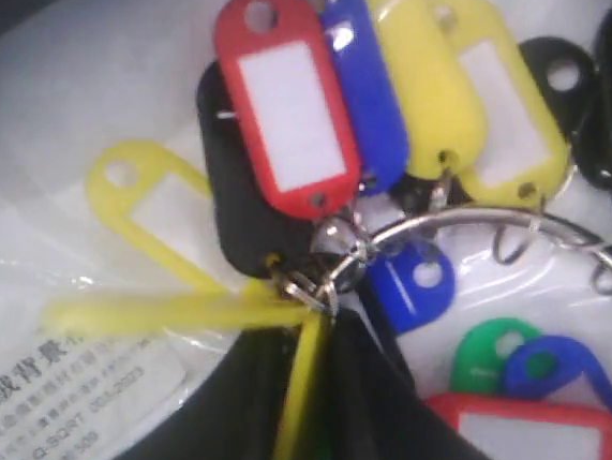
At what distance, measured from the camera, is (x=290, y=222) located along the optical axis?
10.6 centimetres

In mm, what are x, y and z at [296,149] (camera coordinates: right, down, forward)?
(-2, -15, 96)

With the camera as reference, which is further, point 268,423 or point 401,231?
point 401,231

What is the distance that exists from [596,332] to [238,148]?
8.7 centimetres

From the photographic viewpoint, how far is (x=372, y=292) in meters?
0.114

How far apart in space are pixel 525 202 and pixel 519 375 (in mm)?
37

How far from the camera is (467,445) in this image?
7.0cm

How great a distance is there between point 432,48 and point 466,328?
0.197 feet

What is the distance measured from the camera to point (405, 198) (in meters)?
0.111

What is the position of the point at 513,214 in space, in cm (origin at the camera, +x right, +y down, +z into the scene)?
(4.2, -0.3, 10.8)

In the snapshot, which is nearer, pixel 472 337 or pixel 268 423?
pixel 268 423

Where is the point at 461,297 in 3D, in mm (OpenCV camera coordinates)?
(34, 15, 118)

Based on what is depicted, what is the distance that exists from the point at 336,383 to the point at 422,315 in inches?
1.11

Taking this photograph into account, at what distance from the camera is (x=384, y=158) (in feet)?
0.328

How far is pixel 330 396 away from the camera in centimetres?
10.4

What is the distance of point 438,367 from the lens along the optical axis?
0.119 meters

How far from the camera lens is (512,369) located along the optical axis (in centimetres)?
11.5

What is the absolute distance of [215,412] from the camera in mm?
77

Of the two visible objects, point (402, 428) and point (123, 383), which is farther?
point (123, 383)

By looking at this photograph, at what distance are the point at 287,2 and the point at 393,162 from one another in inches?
1.36

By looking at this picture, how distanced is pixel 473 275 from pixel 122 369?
79 millimetres
